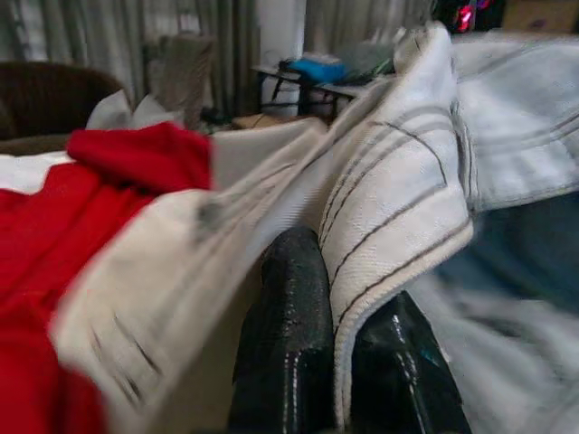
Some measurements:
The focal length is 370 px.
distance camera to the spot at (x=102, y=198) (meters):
0.36
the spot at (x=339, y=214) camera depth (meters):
0.08
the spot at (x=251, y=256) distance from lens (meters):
0.09
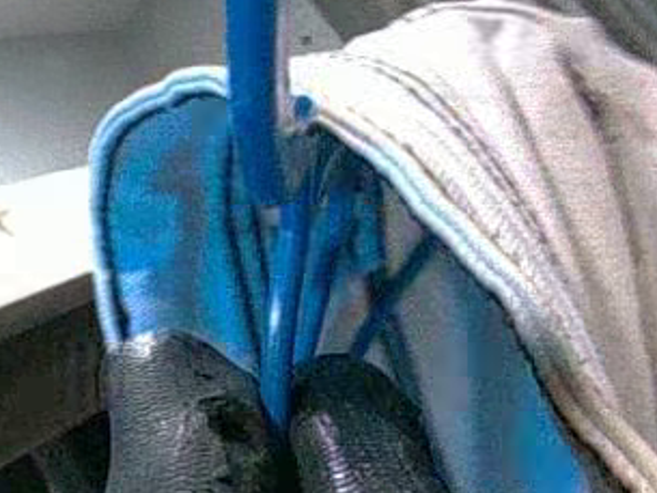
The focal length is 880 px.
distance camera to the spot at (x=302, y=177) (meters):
0.10
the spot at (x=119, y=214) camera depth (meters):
0.12
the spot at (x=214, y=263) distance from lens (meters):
0.11
